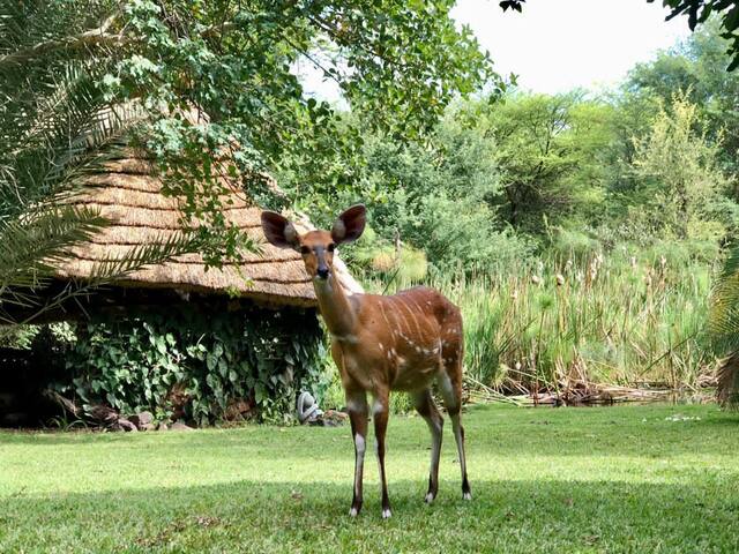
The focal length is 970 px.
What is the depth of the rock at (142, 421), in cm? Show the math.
Edges: (127, 418), (154, 418)
Actual span ≈ 34.1 cm
Span in the image = 154 - 127 = 27 px
Depth = focal length * actual span / span in the image = 970 * 34.1 / 27 = 1225.1 cm
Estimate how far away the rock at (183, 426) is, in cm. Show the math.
Edges: (169, 428), (194, 429)
Actual span ≈ 32.4 cm
Span in the image = sqrt((194 - 169)^2 + (429 - 428)^2) = 25 px
Depth = focal length * actual span / span in the image = 970 * 32.4 / 25 = 1257.1 cm
